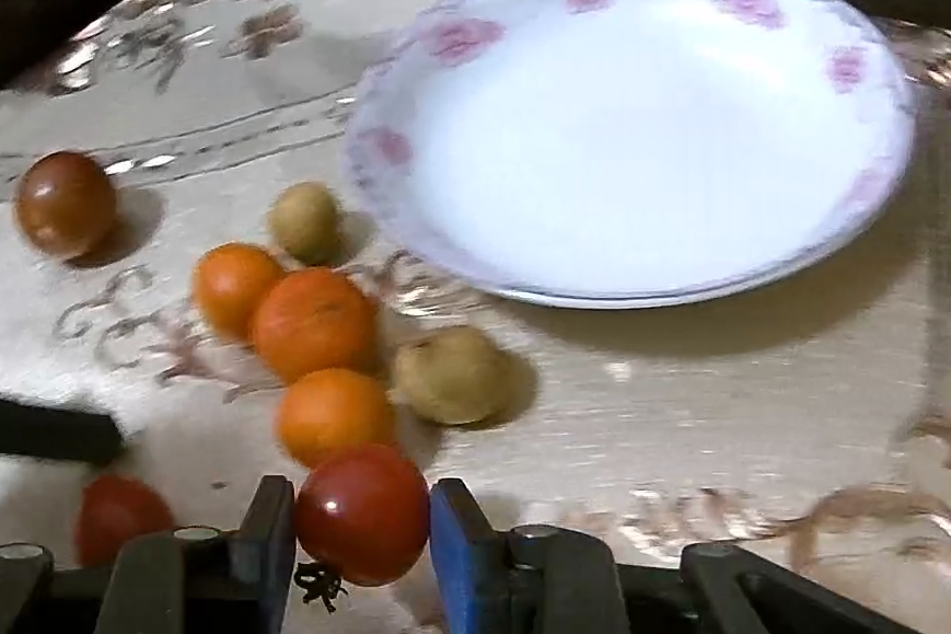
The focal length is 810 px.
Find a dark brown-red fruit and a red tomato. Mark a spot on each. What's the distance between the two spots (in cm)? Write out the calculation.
Dark brown-red fruit: pixel (67, 204), depth ~ 28.3 cm
Red tomato: pixel (364, 499), depth ~ 13.3 cm
Offset in the image plane ~ 13.1 cm
Depth offset = 28.3 - 13.3 = 15.0 cm
Total distance = sqrt(offset in the image plane**2 + depth offset**2) = sqrt(13.1**2 + 15.0**2) = 19.9 cm
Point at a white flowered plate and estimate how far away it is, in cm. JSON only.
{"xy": [614, 129], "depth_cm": 26.4}
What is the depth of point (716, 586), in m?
0.08
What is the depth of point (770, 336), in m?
0.20
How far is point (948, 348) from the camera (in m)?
0.18
